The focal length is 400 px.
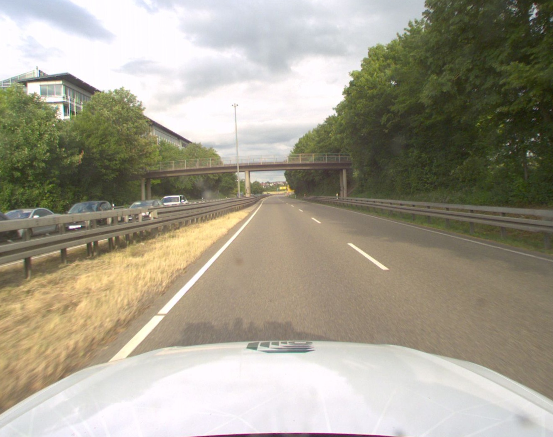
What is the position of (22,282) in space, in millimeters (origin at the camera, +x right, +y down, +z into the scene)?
(-5089, 1239, 8132)

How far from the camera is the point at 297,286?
21.9ft

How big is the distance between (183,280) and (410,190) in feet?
91.6

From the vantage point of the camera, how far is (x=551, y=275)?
6977mm

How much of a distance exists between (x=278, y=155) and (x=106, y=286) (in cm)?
5092

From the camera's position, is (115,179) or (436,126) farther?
(115,179)

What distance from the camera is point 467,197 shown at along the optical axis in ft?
72.9

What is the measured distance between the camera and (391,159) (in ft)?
127

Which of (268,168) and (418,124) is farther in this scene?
(268,168)

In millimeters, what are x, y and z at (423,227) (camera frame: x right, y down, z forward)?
(5796, 324, 16015)

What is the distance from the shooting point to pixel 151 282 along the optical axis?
670cm

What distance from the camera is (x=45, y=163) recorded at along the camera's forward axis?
3361 centimetres

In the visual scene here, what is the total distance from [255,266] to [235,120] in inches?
1446

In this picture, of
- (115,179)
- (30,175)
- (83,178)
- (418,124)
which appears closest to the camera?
(418,124)

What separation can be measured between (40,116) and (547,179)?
33977mm

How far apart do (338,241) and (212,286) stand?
6.44 metres

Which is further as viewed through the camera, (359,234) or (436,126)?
(436,126)

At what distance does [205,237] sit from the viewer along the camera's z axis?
13.3m

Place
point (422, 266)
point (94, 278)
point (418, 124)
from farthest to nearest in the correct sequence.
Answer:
1. point (418, 124)
2. point (422, 266)
3. point (94, 278)

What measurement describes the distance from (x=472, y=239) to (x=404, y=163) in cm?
2085

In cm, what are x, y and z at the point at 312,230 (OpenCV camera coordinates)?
(138, 43, 1591)

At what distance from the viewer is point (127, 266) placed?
27.0 ft

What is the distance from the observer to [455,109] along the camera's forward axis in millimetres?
18775
